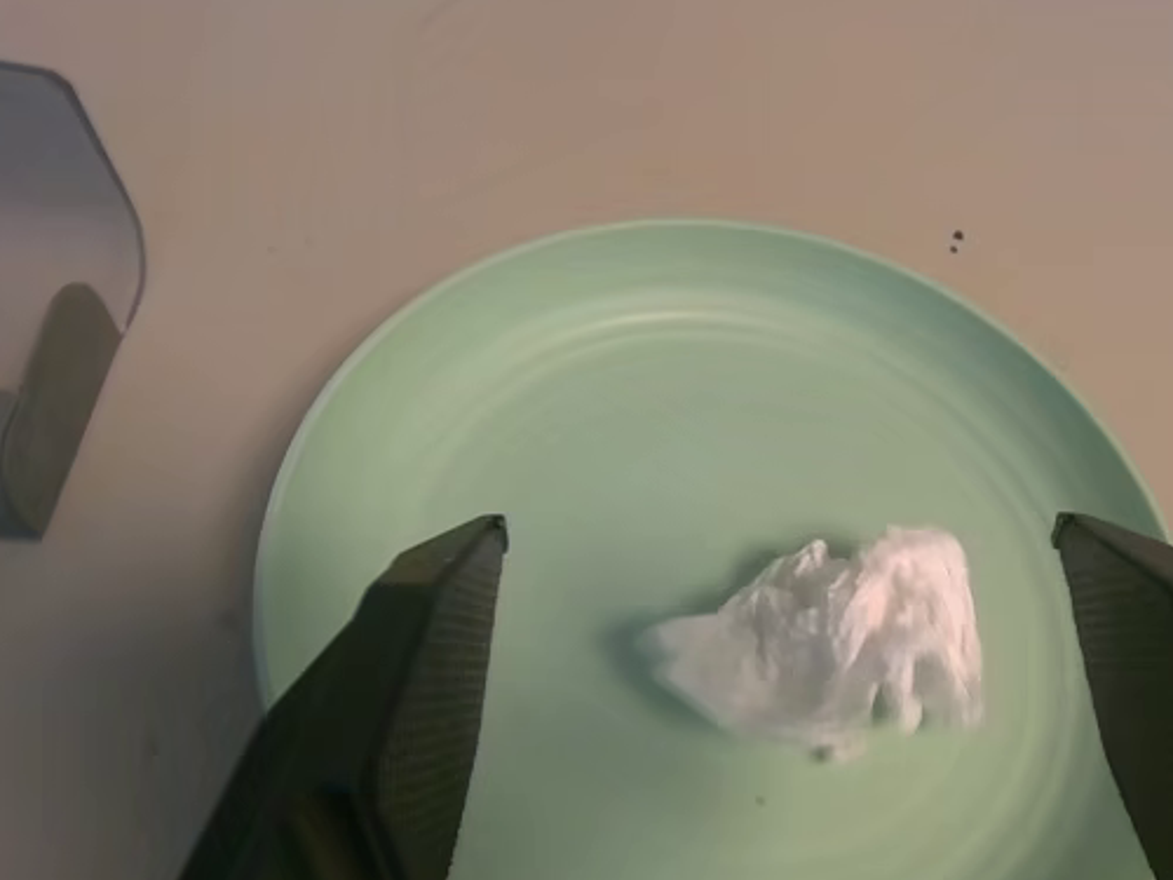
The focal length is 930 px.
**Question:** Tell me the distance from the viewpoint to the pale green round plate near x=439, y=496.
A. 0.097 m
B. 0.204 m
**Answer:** B

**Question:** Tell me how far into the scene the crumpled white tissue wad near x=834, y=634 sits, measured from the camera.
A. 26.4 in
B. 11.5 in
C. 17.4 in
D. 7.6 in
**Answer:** D

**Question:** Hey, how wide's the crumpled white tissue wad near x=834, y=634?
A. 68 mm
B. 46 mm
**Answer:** B

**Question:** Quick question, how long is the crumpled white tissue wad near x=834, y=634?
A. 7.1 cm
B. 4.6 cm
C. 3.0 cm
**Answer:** A

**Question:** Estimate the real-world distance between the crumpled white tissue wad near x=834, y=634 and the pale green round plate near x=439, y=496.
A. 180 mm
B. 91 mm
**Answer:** B

